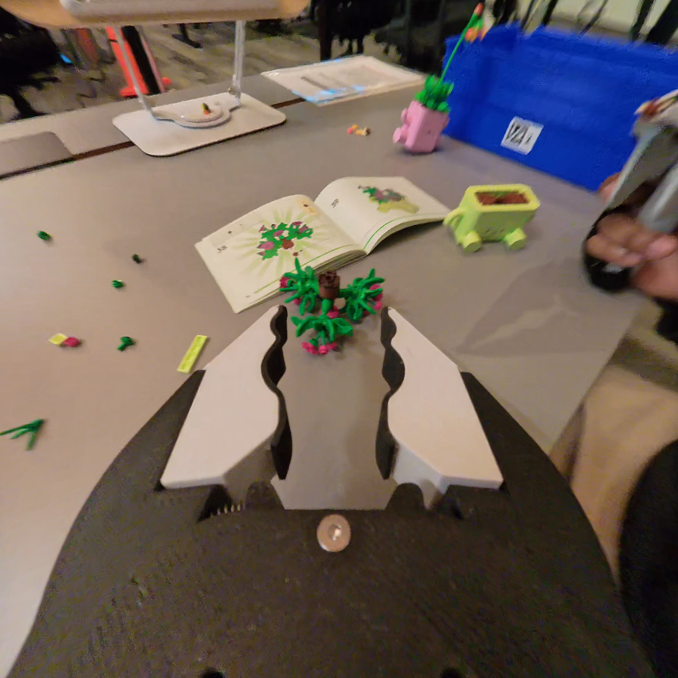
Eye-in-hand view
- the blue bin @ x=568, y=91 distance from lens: 32.4cm
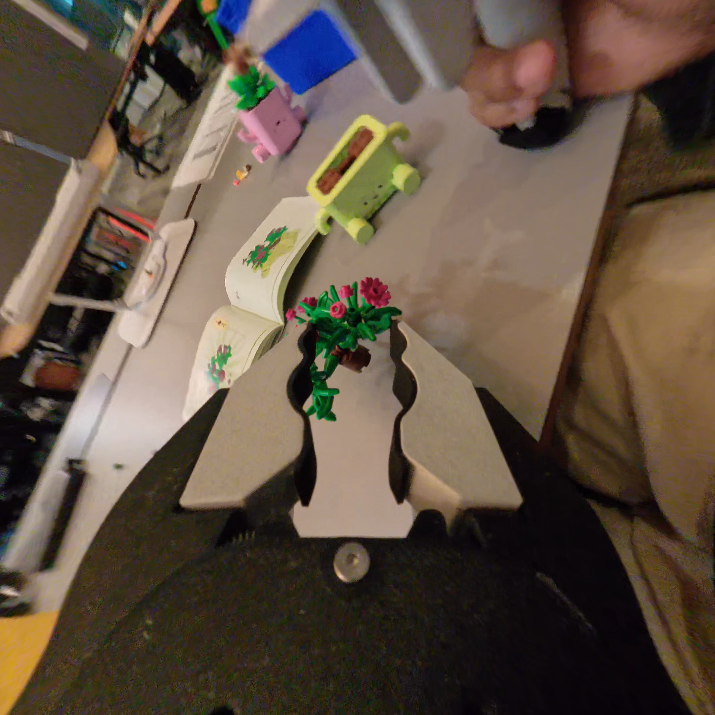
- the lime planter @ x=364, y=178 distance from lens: 20.9cm
